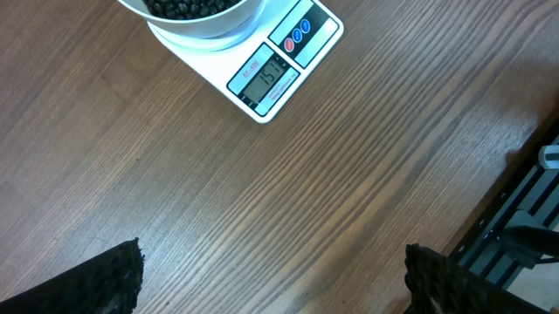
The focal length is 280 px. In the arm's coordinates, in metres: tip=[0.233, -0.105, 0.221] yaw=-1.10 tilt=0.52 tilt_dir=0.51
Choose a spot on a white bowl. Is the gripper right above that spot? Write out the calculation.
White bowl: at (210, 26)
Spot straight below the gripper: (285, 200)
Error right in the picture: about -0.067 m
Error up in the picture: about 0.161 m
Picture right, in the arm's axes = (cos(yaw), sin(yaw)) = (cos(-1.10), sin(-1.10)) = (0.454, -0.891)
Picture up, in the arm's axes = (-sin(yaw), cos(yaw)) = (0.891, 0.454)
Move = error right * picture right + error up * picture up = -0.067 * (0.454, -0.891) + 0.161 * (0.891, 0.454) = (0.113, 0.133) m
New position = tip + move = (0.233, -0.105) + (0.113, 0.133) = (0.346, 0.028) m
Distance to move = sqrt(0.113^2 + 0.133^2) = 0.175 m
Lined up (within 0.02 m)? 0.175 >= 0.02, so no
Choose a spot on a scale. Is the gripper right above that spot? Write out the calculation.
Scale: at (257, 61)
Spot straight below the gripper: (285, 200)
Error right in the picture: about -0.032 m
Error up in the picture: about 0.155 m
Picture right, in the arm's axes = (cos(yaw), sin(yaw)) = (cos(-1.10), sin(-1.10)) = (0.454, -0.891)
Picture up, in the arm's axes = (-sin(yaw), cos(yaw)) = (0.891, 0.454)
Move = error right * picture right + error up * picture up = -0.032 * (0.454, -0.891) + 0.155 * (0.891, 0.454) = (0.124, 0.099) m
New position = tip + move = (0.233, -0.105) + (0.124, 0.099) = (0.357, -0.006) m
Distance to move = sqrt(0.124^2 + 0.099^2) = 0.159 m
Lined up (within 0.02 m)? 0.159 >= 0.02, so no
